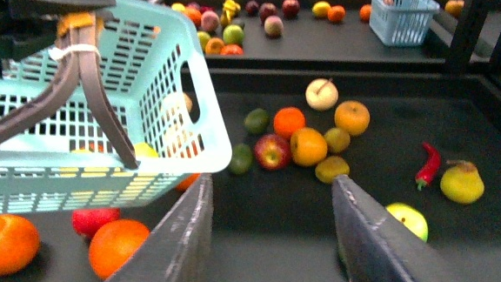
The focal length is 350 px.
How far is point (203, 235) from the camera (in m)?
0.072
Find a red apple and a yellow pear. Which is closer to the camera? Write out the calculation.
Red apple: pixel (270, 151), depth ≈ 73.4 cm
Yellow pear: pixel (461, 184), depth ≈ 65.8 cm
Depths: 65.8 < 73.4
Answer: yellow pear
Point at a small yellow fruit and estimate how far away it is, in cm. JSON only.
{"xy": [144, 150], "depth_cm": 52.2}
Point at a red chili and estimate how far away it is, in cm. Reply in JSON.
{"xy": [429, 164], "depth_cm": 74.7}
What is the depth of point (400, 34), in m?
1.328
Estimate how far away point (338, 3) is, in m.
1.752
